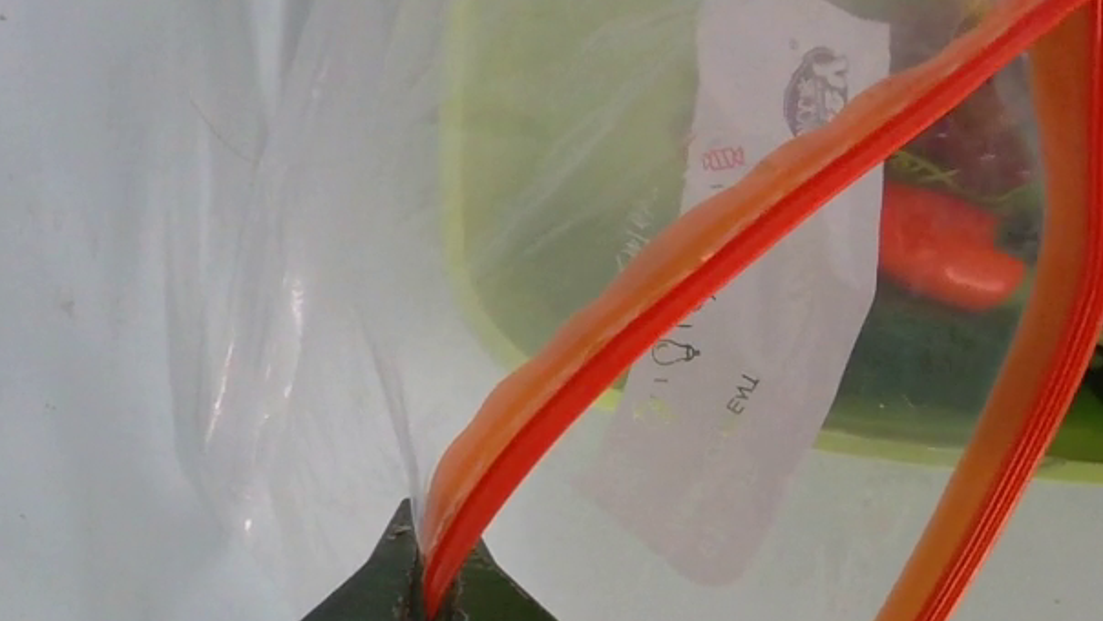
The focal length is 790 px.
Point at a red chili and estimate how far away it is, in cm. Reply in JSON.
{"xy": [941, 258], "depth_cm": 31.2}
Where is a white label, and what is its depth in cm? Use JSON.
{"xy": [682, 497], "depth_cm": 35.4}
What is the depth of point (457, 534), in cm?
11.3
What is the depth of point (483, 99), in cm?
33.4
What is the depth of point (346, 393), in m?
0.355
